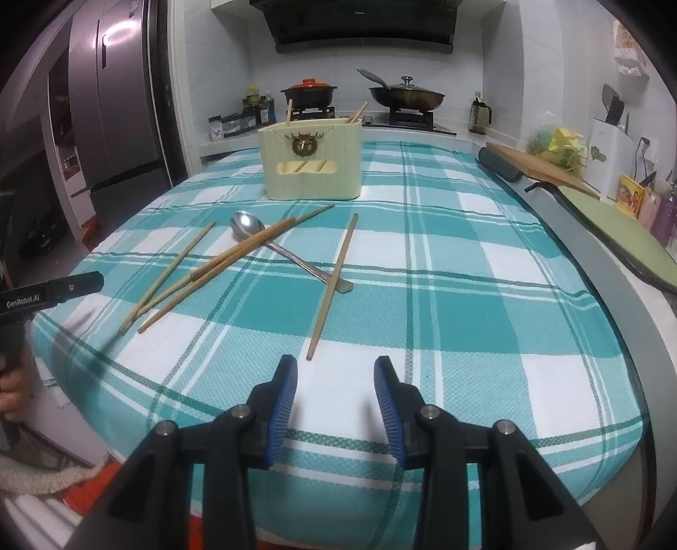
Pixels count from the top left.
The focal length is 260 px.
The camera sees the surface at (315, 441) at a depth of 134 mm.
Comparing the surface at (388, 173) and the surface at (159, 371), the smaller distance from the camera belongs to the surface at (159, 371).
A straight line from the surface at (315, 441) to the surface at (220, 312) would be 143 mm long.
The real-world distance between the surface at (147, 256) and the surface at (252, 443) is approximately 367 mm.
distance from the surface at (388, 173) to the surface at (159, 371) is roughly 525 mm
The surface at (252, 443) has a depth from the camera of 67 mm.
